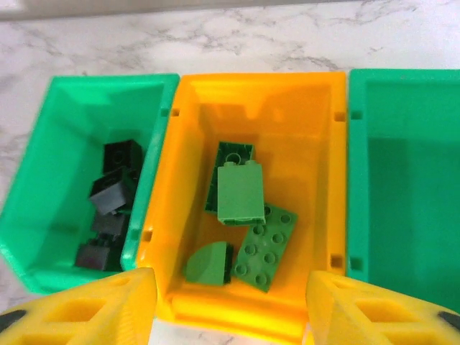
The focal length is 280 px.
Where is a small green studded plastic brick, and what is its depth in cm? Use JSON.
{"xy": [240, 185], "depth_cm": 19.7}
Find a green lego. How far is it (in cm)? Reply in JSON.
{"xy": [259, 256], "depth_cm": 21.4}
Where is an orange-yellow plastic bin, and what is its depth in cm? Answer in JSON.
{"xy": [291, 115], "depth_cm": 23.0}
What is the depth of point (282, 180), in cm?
25.1
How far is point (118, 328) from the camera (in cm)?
6.6
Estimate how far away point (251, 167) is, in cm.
20.0
